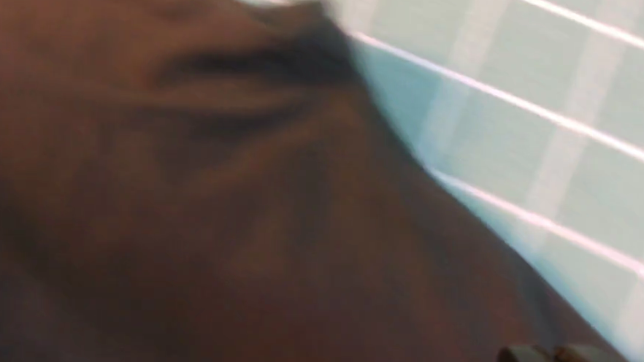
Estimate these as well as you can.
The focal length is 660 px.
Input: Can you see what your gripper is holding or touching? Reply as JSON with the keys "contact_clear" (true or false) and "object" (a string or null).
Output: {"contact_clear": false, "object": null}
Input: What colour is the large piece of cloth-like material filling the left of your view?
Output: It is dark brown.
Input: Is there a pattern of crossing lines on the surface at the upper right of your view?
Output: Yes, there is.
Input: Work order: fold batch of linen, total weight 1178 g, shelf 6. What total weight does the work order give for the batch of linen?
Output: The work order gives a total weight of 1178 g.
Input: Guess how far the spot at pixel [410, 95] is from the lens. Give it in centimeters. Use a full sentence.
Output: Seen from the camera, the spot at pixel [410, 95] lies at a depth of 27.7 cm.
